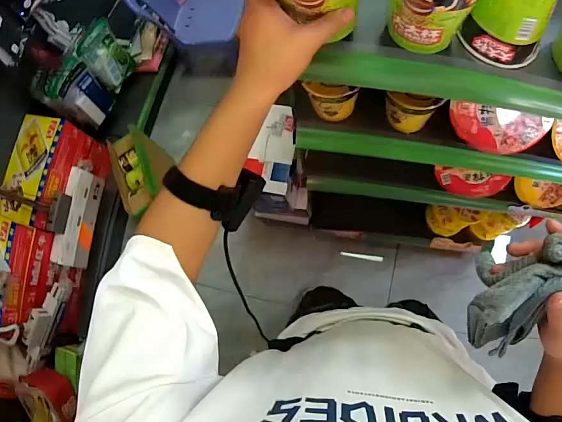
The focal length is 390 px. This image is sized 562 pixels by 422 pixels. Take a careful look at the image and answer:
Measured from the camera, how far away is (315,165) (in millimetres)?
948

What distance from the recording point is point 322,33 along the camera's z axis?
1.157ft

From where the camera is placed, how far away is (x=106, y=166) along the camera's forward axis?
4.884 ft

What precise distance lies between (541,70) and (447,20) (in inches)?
6.98

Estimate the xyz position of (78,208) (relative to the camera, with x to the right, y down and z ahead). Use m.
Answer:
(-0.751, 0.005, 1.312)

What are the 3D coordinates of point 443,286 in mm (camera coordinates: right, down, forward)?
(590, 289, 1346)

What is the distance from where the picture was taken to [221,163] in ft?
1.232

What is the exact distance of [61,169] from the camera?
127.3 cm

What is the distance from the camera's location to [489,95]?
1.495 ft

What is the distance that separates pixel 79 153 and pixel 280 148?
2.718ft

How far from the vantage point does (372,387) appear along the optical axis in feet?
1.112

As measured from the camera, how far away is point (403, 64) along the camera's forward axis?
44.6 centimetres

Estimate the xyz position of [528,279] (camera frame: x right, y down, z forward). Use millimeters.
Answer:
(204, 62, 279)

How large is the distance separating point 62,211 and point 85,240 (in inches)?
6.12

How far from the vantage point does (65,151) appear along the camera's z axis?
4.145 ft
